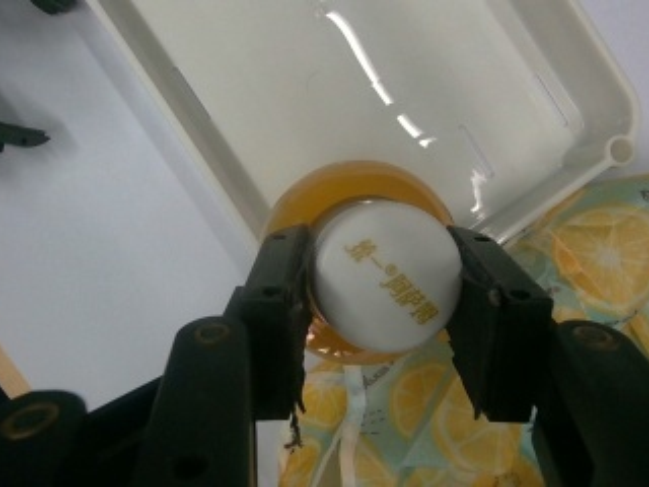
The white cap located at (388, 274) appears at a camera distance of 93 millimetres.
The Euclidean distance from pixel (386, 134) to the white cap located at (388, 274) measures 174 millimetres.
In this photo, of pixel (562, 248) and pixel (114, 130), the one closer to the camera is pixel (562, 248).
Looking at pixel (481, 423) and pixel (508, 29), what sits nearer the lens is pixel (481, 423).
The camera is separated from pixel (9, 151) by 243 millimetres.
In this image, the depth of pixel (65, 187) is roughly 245 millimetres.
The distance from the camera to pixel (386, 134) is 251 millimetres.
